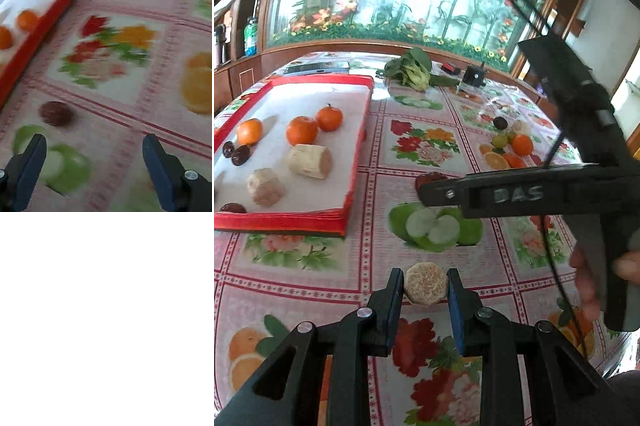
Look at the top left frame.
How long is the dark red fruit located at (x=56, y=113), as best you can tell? 3.4 cm
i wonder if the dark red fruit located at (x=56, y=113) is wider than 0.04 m no
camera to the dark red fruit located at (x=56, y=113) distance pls 15.8 cm
